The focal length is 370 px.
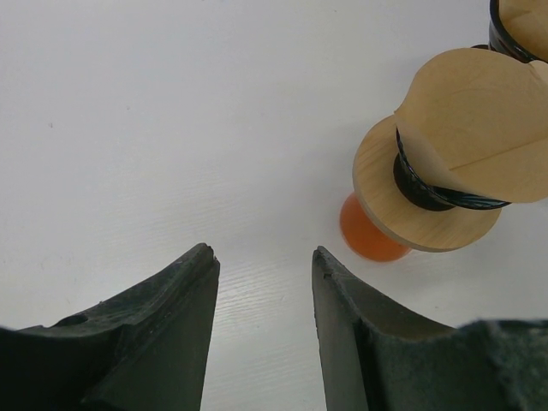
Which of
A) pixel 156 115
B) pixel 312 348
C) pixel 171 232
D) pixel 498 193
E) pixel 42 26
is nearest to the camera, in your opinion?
pixel 498 193

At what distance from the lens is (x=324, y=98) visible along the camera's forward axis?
0.484m

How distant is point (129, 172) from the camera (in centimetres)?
42.8

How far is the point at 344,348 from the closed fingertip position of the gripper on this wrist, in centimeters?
7.6

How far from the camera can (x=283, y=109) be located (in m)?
0.473

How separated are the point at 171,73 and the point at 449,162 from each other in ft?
1.273

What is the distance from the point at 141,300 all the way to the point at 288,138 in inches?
15.30

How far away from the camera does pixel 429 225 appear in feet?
0.905

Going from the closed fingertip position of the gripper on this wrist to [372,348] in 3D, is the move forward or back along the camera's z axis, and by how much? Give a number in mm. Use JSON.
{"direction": "back", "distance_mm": 98}

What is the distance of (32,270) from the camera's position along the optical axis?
0.381 metres

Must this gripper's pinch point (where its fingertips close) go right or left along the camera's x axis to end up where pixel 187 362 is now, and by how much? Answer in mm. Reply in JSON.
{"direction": "left", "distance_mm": 19}

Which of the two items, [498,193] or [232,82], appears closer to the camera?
[498,193]

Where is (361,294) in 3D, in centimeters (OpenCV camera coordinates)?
(2.2, 2.2, 9.2)

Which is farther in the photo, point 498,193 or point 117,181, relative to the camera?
point 117,181

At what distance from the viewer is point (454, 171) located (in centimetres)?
20.4

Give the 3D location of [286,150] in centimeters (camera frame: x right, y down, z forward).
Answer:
(1.5, -6.7, 45.2)

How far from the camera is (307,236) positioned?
0.414 m

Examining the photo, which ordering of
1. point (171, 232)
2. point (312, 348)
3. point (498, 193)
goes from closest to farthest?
point (498, 193) → point (312, 348) → point (171, 232)

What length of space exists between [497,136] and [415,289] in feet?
0.753

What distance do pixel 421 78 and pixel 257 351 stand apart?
28.5 cm

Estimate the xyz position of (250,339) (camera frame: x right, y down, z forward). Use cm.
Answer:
(-2.4, 13.5, 37.1)

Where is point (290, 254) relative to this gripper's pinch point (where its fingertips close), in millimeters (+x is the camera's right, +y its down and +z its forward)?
(23, 36, 257)

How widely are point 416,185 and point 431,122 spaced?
0.050 m

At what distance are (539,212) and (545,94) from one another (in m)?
0.277

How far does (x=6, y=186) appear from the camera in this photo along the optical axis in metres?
0.412

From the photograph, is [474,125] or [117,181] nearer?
[474,125]

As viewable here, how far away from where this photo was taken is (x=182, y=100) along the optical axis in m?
0.467
